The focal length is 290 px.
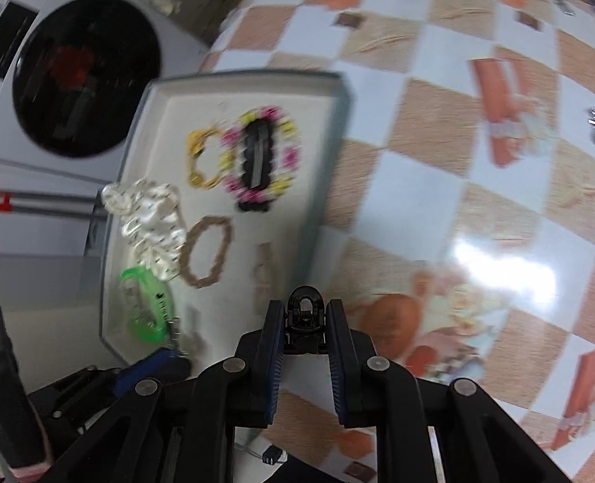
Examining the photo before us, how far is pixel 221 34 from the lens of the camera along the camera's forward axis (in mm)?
257

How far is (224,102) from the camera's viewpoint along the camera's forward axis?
23.9cm

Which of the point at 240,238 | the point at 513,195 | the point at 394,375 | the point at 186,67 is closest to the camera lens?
the point at 394,375

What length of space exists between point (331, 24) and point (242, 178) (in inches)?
6.54

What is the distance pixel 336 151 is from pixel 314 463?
0.259 meters

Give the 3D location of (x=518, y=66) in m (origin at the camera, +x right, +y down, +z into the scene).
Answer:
(0.177, -0.140, 0.149)

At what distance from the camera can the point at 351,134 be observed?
20.1cm

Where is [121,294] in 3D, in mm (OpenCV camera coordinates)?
(-203, 62, 285)

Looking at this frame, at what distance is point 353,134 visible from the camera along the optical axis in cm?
20.0

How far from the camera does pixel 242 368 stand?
0.074 m

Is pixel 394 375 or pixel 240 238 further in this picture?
pixel 240 238

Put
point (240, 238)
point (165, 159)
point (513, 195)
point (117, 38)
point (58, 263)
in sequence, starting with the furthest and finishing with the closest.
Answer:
point (58, 263) → point (117, 38) → point (165, 159) → point (240, 238) → point (513, 195)

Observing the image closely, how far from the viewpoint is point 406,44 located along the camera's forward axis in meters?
0.185

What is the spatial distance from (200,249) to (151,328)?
0.109 m

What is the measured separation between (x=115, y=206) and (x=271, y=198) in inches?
6.03

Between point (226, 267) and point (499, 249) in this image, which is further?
point (226, 267)

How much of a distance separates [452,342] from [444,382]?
3.1cm

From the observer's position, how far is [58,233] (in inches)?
26.52

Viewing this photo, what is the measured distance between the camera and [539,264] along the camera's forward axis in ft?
0.481

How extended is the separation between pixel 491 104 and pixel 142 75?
3.039 feet

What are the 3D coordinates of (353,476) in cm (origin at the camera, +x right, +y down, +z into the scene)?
(4.7, 20.3, 18.5)

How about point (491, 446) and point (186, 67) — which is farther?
point (186, 67)

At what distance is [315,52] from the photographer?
21.3cm
